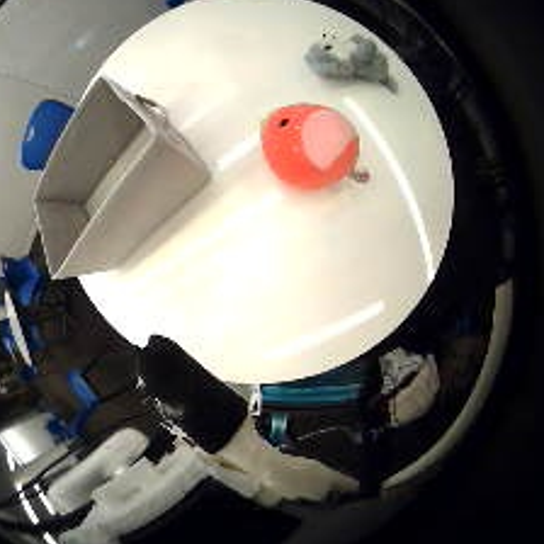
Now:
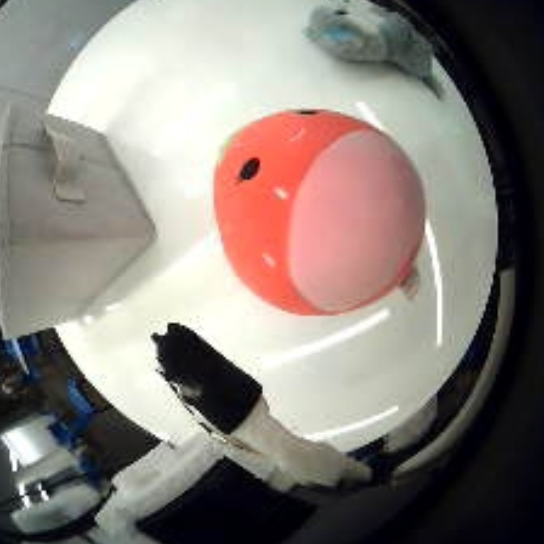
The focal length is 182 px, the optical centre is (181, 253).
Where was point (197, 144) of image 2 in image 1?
[238, 121]
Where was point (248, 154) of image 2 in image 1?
[282, 116]
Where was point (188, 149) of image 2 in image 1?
[232, 124]
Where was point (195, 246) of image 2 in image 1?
[240, 181]
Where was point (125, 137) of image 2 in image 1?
[179, 115]
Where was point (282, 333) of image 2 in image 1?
[302, 230]
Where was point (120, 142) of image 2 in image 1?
[175, 118]
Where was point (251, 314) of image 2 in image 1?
[280, 219]
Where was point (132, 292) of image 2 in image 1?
[186, 223]
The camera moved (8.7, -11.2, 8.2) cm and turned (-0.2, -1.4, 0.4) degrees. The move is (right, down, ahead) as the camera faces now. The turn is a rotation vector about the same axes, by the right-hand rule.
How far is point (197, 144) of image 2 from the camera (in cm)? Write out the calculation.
Same point in image 1: (238, 121)
Lens distortion: too large to triangulate
Depth ≈ 18.0 cm
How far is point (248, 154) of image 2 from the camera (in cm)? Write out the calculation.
Same point in image 1: (282, 116)
Lens distortion: too large to triangulate
Depth ≈ 7.3 cm
